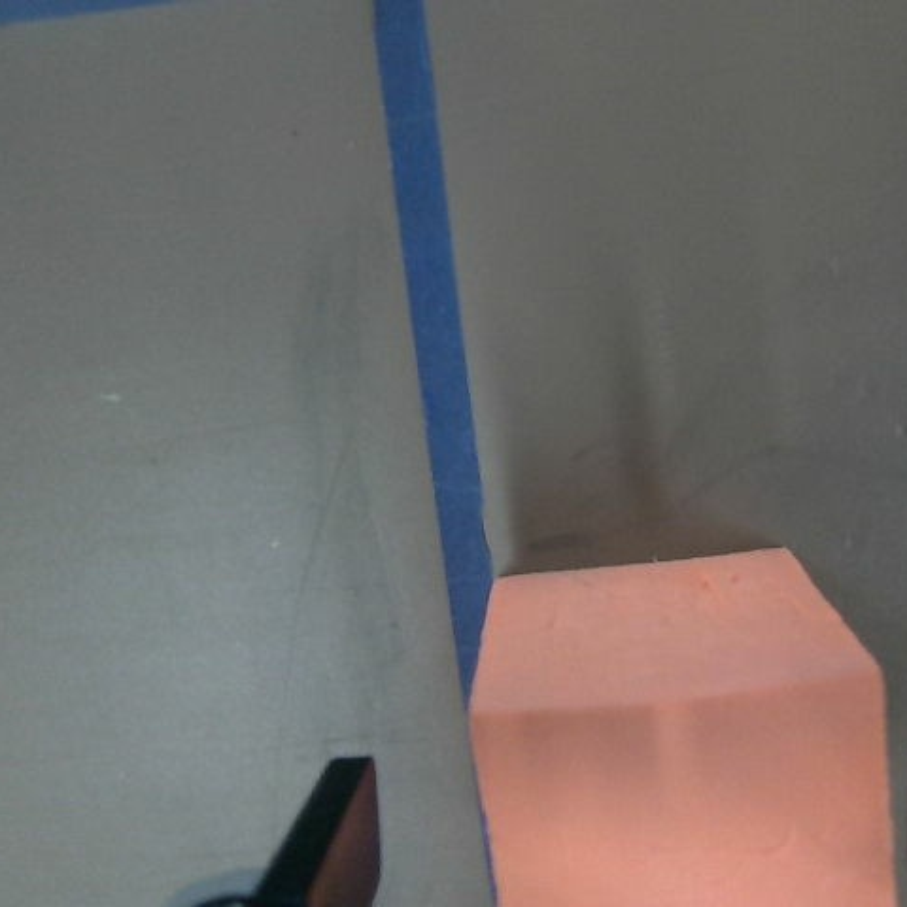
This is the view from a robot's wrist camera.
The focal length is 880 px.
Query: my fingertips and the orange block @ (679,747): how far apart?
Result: roughly 39 mm
